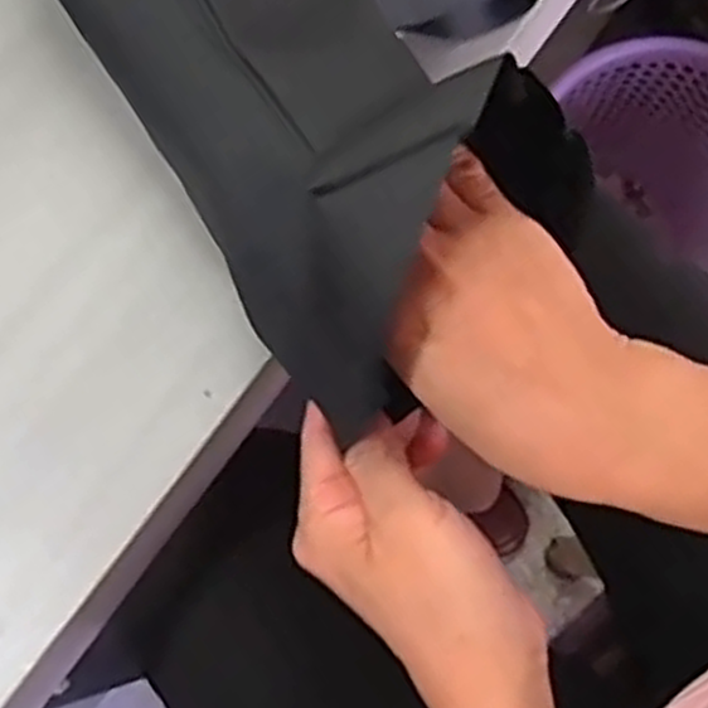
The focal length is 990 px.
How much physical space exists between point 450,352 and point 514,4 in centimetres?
17.8

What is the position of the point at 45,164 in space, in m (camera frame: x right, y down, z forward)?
(-0.133, -0.082, 0.418)

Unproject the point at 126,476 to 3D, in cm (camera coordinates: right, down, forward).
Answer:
(-9.3, 5.0, 40.4)

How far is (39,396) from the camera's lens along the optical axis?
16.00 inches

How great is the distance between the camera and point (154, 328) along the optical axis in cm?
41.4

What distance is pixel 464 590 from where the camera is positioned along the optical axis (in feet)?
1.15

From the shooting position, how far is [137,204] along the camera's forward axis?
41.6 centimetres

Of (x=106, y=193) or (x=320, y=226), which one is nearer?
(x=320, y=226)

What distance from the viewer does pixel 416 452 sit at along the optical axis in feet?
1.40

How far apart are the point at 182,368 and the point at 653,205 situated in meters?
0.87

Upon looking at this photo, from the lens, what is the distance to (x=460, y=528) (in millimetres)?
363

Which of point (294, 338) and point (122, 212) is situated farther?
point (122, 212)

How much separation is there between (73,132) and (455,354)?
200 millimetres

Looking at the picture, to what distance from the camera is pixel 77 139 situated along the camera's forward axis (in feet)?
1.37

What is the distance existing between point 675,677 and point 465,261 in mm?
474

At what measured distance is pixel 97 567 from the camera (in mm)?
395

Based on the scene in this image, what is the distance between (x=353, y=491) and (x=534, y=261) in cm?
11.0

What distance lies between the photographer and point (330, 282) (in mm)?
343

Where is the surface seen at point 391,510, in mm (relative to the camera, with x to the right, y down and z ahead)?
(13, 56, 365)
